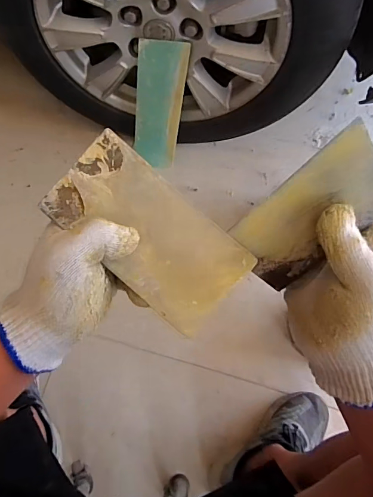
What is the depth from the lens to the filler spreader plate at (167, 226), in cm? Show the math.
Opposite edges: (70, 169), (220, 302)
Physical span across the line of sight ≈ 16.0 cm
Apparent span = √((220 - 70)² + (302 - 169)²) = 200 px
Focal length ≈ 380 px
Depth = focal length · physical span / apparent span = 380 · 16.0 / 200 = 30.4 cm
